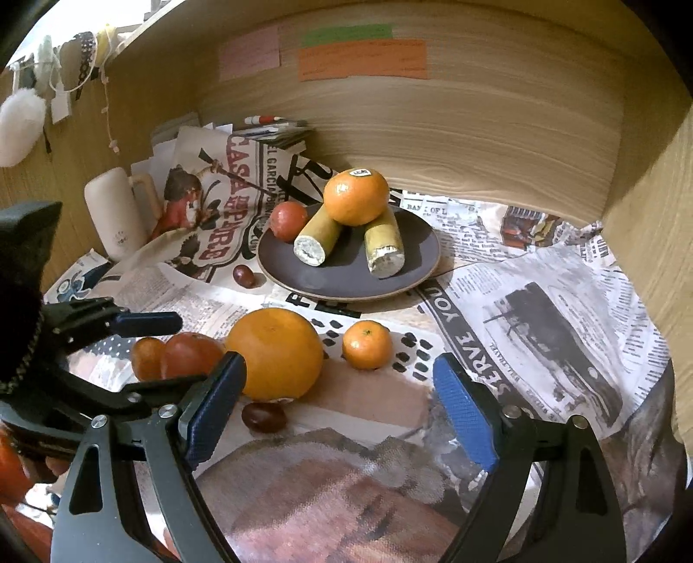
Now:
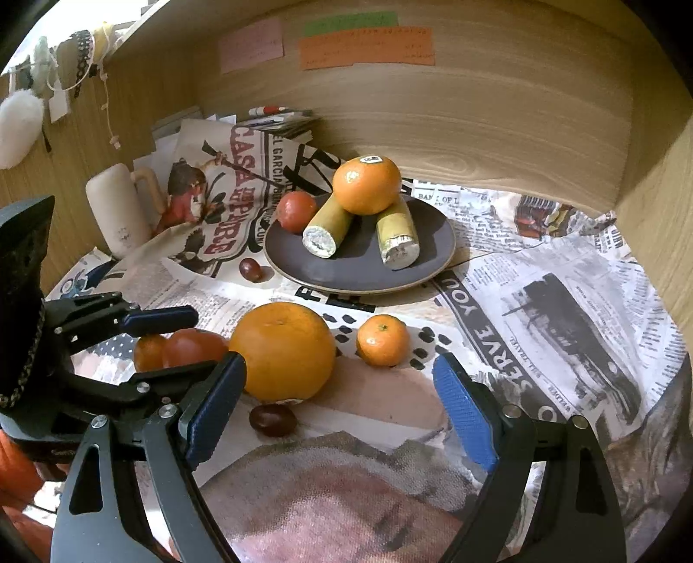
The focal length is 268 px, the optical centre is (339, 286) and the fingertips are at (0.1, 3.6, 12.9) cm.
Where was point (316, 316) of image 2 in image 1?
[306, 321]
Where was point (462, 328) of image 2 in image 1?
[443, 334]
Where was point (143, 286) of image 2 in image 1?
[140, 289]
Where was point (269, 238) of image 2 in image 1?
[262, 245]
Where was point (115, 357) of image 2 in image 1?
[113, 356]
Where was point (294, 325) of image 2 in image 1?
[286, 329]
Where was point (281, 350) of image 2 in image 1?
[275, 353]
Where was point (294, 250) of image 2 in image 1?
[286, 258]
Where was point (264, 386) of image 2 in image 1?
[259, 385]
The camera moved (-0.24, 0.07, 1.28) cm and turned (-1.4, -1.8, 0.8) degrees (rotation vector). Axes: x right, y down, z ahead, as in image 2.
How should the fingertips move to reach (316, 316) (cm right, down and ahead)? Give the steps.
In image 1: (306, 321)
Lens distortion: small
Without the rotation = (306, 321) rotated by (1.4, 1.8, -0.8) degrees = (315, 315)
Parallax in x = 315 - 316 = -1 px, too small to triangulate
Estimated depth ~ 15.5 cm
Right of the camera = (x - centre x) * depth / focal length = (316 - 339) * 15.5 / 268 = -1.3 cm
Down from the camera = (y - centre y) * depth / focal length = (316 - 286) * 15.5 / 268 = 1.7 cm
From the fingertips = (right, down, depth) - fingertips = (-1.3, 1.7, 15.5) - (0.1, 3.6, 12.9) = (-1.4, -1.9, 2.6) cm
Between the fingers? no
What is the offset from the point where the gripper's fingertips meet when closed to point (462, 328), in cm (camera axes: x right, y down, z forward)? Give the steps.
In image 1: (443, 334)
Lens distortion: small
Without the rotation = (443, 334) rotated by (1.4, 1.8, -0.8) degrees = (453, 326)
Parallax in x = 453 - 462 = -9 px, too small to triangulate
Estimated depth ~ 18.6 cm
Right of the camera ~ 9.3 cm
Down from the camera ~ 3.1 cm
From the fingertips = (right, down, depth) - fingertips = (9.3, 3.1, 18.6) - (0.1, 3.6, 12.9) = (9.2, -0.5, 5.7) cm
Between the fingers? no
